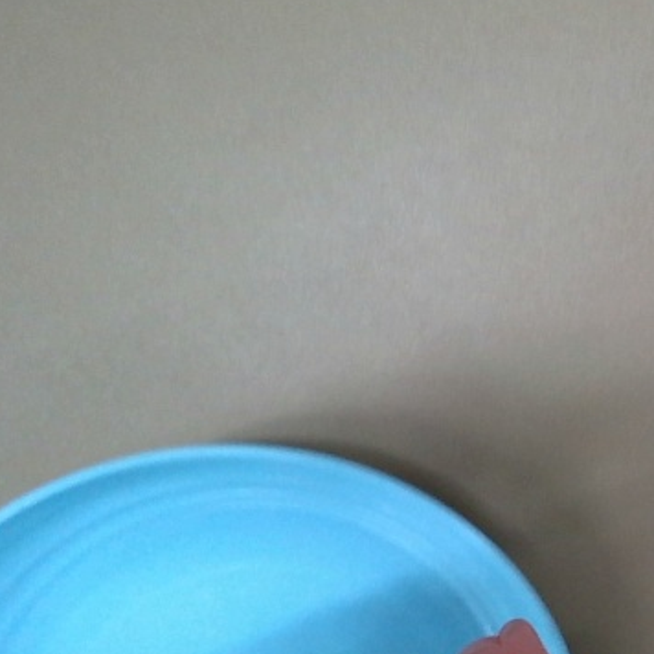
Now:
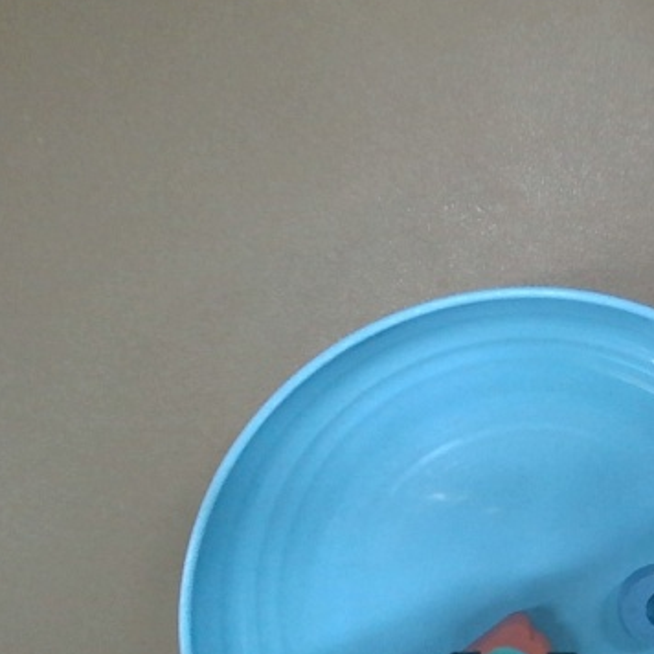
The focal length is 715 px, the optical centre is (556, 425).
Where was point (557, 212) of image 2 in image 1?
[317, 354]
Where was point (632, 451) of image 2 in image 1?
[372, 601]
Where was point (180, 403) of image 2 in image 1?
out of view
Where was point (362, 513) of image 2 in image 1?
[77, 648]
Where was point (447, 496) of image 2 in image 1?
[173, 635]
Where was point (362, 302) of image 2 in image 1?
[98, 427]
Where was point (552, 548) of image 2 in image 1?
out of view
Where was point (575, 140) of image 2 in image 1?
[341, 285]
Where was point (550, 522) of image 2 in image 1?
out of view
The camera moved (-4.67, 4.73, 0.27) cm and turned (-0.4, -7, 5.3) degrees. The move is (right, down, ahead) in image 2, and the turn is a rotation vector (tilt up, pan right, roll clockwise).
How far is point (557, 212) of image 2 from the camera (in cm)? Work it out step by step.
Match in image 1: (317, 354)
Lens distortion: small
Corrected for the turn = (317, 354) rotated by (0.4, 7, -5.3) degrees = (405, 369)
Parallax in y = 369 - 212 = 157 px
Pixels from centre = 369 - 425 = -56 px
Depth = (focal length × move down - pixels from centre × move ahead) / parallax = (715 × 4.73 - (-56) × 0.27) / 157 = (3381.95 - (-15.12)) / 157 = 3397.07 / 157 = 21.6 cm
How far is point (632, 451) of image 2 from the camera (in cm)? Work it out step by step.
Match in image 1: (372, 601)
Lens distortion: small
Corrected for the turn = (372, 601) rotated by (0.4, 7, -5.3) degrees = (479, 604)
Parallax in x = 479 - 632 = -153 px
Pixels from centre = 479 - 556 = -77 px
Depth = (focal length × move right - pixels from centre × move ahead) / parallax = (715 × (-4.67) - (-77) × 0.27) / (-153) = (-3339.05 - (-20.79)) / (-153) = -3318.26 / (-153) = 21.7 cm
